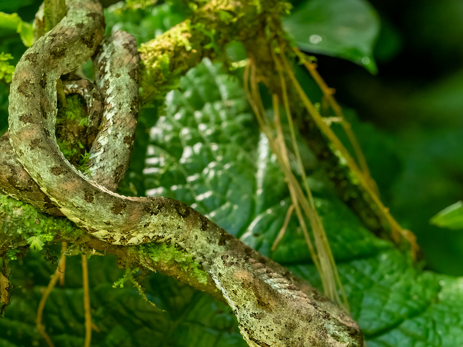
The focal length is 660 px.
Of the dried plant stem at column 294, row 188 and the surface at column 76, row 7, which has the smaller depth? The surface at column 76, row 7
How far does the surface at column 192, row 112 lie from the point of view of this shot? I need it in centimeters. 28.5 centimeters
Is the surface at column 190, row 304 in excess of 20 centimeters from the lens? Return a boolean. True
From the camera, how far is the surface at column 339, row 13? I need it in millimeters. 315 millimeters
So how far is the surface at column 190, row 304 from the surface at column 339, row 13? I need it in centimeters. 15.9 centimeters
